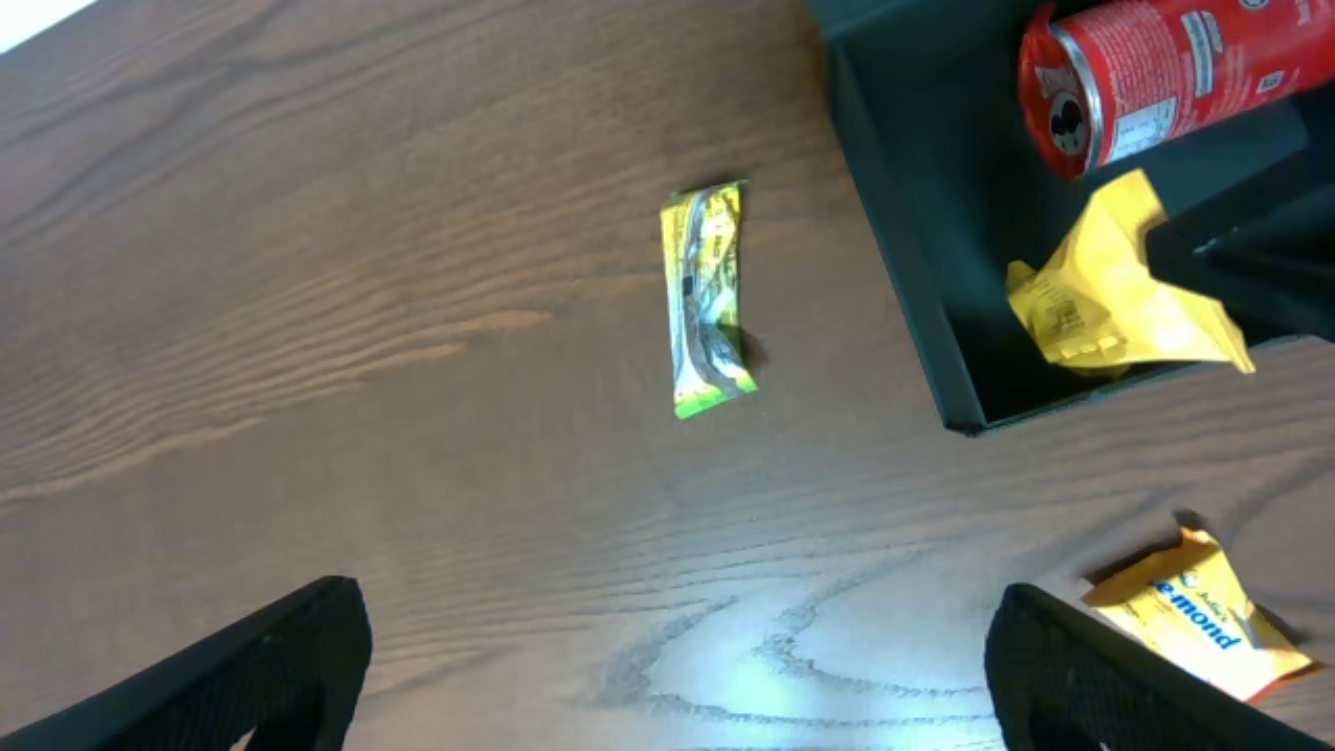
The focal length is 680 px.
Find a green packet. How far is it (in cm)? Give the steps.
Position in the image: (701, 215)
Edges: (700, 191), (716, 403)
Apparent span = sqrt((716 - 700)**2 + (403 - 191)**2) = 213 px
Physical span ~ 11.2 cm
Distance = focal length * physical span / apparent span = 680 * 11.2 / 213 = 35.8 cm
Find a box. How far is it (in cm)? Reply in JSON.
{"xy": [966, 201], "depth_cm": 34.6}
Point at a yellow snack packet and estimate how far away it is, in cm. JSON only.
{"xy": [1175, 601], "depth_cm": 29.5}
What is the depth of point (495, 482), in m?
0.408
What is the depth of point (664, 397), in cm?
38.4
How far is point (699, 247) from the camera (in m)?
0.350
